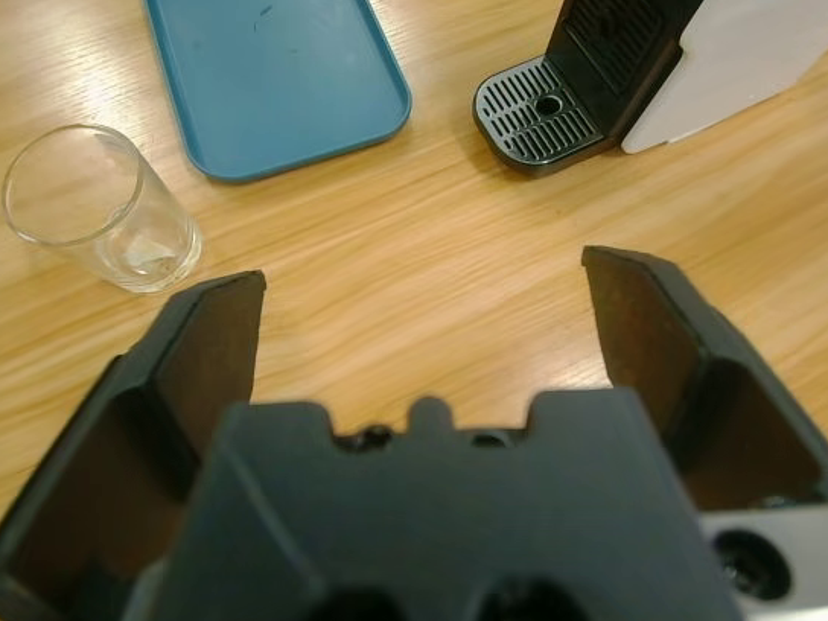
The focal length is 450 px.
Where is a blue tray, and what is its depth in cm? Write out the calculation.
Location: (273, 40)
Edge pixels: (167, 78), (375, 16)
Apparent span = √((375 - 167)² + (78 - 16)²) = 217 px
Actual span ≈ 17.3 cm
Distance = focal length × actual span / apparent span = 450 × 17.3 / 217 = 35.9 cm
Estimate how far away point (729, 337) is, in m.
0.075
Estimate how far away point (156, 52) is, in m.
0.358
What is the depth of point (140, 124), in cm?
33.8
